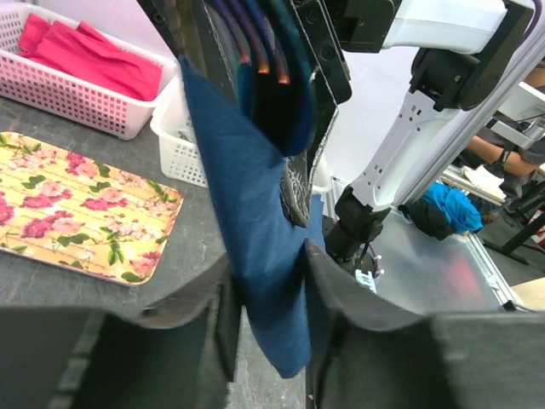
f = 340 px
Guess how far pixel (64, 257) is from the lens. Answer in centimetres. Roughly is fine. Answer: Looks like 42 centimetres.
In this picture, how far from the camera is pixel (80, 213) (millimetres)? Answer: About 475 millimetres.
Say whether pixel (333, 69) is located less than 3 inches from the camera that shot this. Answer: Nope
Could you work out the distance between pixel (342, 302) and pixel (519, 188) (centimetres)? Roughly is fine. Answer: Approximately 189 centimetres.
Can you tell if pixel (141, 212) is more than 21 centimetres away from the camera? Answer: Yep
